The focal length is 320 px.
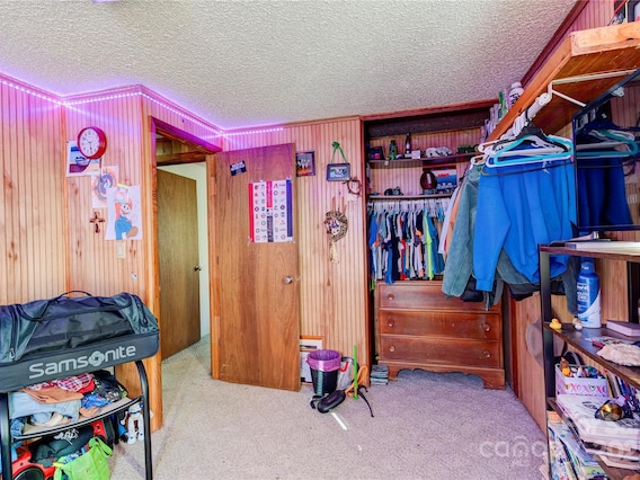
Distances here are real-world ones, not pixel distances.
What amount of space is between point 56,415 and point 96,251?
113 cm

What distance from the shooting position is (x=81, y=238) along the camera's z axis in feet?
7.68

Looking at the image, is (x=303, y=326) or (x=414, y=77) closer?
(x=414, y=77)

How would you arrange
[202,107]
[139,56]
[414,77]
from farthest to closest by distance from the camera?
[202,107], [414,77], [139,56]

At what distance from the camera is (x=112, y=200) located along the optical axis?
7.46 feet

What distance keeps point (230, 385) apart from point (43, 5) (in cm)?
283

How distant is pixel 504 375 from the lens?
2755mm

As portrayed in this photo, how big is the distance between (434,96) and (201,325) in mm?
3801

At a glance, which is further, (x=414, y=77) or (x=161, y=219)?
(x=161, y=219)

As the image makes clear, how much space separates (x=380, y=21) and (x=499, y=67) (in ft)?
3.35

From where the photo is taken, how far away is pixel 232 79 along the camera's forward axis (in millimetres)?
2152

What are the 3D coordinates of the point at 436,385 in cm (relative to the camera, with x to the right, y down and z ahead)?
(102, 128, 283)

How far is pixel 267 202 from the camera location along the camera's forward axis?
115 inches

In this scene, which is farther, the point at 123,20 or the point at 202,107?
the point at 202,107

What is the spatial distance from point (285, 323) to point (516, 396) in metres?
1.96

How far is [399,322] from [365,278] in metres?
0.50

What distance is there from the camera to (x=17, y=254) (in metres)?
2.06

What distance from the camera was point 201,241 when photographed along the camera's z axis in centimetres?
432

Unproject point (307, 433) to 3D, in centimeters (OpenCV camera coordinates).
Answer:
(-9, 130, 217)

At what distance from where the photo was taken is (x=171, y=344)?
364 cm

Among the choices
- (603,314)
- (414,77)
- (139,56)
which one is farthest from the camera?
(414,77)

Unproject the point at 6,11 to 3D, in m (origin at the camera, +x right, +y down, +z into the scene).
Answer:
(-1.42, -1.03, 1.45)

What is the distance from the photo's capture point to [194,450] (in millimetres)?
2006
